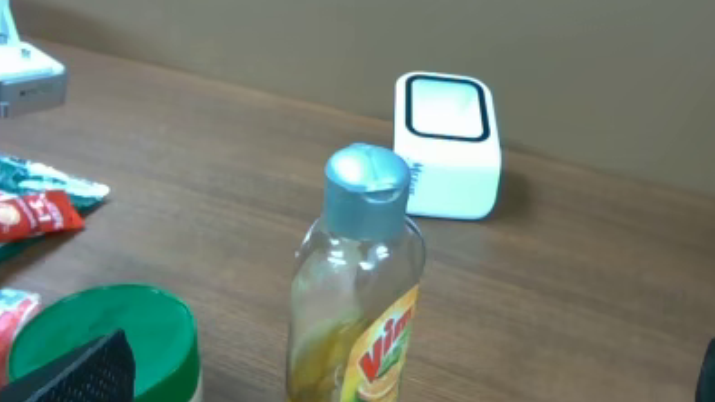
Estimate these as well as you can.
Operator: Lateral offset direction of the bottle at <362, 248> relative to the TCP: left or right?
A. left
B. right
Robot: A. left
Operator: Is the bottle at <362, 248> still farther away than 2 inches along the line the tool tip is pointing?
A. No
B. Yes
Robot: B. Yes
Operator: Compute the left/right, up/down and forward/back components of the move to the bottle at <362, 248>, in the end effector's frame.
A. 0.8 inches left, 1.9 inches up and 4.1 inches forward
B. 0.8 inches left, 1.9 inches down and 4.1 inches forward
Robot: B. 0.8 inches left, 1.9 inches down and 4.1 inches forward
